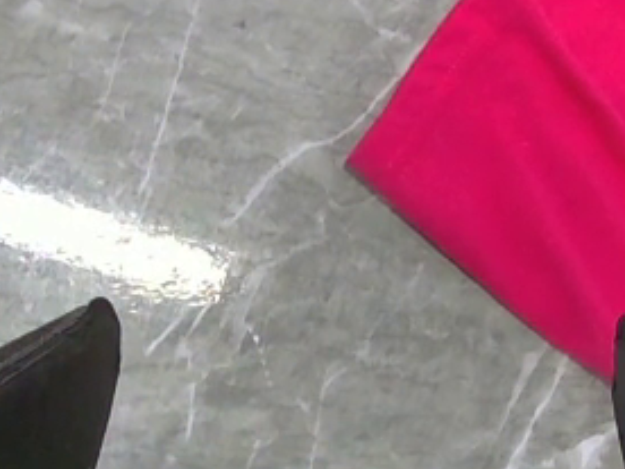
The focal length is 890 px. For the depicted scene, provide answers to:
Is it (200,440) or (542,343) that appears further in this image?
(542,343)

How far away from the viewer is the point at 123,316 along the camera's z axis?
1.076 feet

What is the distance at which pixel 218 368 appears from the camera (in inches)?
13.03

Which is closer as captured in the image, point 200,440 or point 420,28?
point 200,440

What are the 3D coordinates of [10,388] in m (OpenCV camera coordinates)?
(-0.037, 0.019, 0.113)

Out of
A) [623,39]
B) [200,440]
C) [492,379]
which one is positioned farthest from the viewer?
[623,39]

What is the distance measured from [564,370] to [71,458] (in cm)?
26.1

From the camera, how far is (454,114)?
1.157 ft

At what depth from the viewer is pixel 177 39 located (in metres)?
0.346

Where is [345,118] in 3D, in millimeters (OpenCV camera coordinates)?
(14, -46, 354)

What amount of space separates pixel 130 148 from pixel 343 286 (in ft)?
0.312

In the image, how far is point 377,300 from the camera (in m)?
0.345

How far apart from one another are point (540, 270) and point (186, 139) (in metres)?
0.149

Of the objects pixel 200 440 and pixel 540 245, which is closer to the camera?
pixel 200 440

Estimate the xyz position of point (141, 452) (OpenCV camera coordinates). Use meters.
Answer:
(-0.060, 0.077, 0.323)

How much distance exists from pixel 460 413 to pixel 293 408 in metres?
0.066

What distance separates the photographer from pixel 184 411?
1.073ft

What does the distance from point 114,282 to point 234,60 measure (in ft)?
0.317

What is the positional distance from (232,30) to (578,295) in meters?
0.174

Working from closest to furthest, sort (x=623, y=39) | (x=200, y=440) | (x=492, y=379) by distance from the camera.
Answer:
(x=200, y=440)
(x=492, y=379)
(x=623, y=39)

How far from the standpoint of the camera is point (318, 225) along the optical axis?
0.345 m

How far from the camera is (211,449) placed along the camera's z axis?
0.327m

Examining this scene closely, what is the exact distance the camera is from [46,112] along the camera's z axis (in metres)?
0.334
